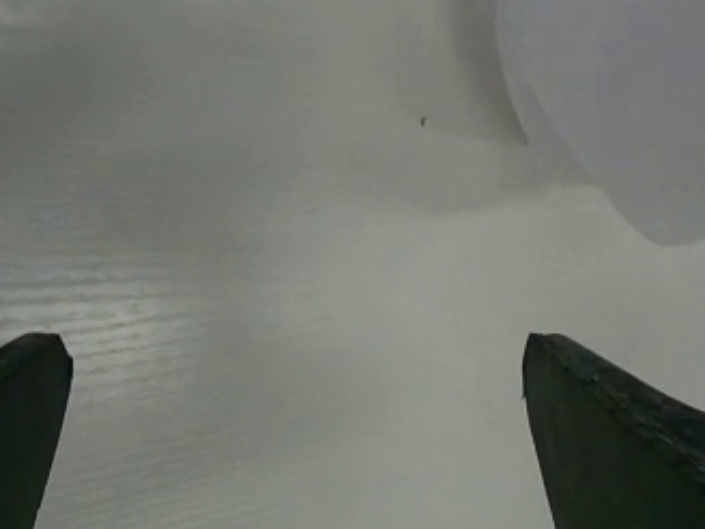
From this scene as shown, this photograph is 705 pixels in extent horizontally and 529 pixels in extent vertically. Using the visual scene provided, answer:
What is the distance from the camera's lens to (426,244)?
0.872ft

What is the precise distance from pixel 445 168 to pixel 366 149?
0.034m

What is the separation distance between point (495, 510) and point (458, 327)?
85 mm

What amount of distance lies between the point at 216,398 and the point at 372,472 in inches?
2.81

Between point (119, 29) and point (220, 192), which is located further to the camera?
point (220, 192)

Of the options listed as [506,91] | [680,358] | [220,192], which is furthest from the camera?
[680,358]

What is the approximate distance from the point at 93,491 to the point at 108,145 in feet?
0.287

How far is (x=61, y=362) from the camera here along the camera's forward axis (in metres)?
0.150

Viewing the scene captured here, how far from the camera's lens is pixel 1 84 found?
17.4 cm

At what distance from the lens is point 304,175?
0.230 m

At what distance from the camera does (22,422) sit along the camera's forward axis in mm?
130

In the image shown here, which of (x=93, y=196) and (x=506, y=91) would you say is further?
(x=506, y=91)

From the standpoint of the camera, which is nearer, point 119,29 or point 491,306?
point 119,29

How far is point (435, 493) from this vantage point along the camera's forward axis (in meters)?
0.299

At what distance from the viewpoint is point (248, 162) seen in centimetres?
21.7

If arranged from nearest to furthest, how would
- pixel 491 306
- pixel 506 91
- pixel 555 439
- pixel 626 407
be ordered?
1. pixel 626 407
2. pixel 555 439
3. pixel 506 91
4. pixel 491 306

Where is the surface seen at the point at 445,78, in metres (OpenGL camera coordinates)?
(0.028, 0.056, -0.254)

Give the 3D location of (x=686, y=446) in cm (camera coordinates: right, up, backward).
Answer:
(3.7, -2.0, -9.4)

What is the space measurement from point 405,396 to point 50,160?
142mm

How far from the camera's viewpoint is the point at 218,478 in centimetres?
23.5

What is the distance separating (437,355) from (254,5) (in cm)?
13.2

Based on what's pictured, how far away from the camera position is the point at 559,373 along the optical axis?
0.433 feet

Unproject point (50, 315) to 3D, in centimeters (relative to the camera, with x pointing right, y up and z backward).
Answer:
(-7.0, -1.2, -19.3)
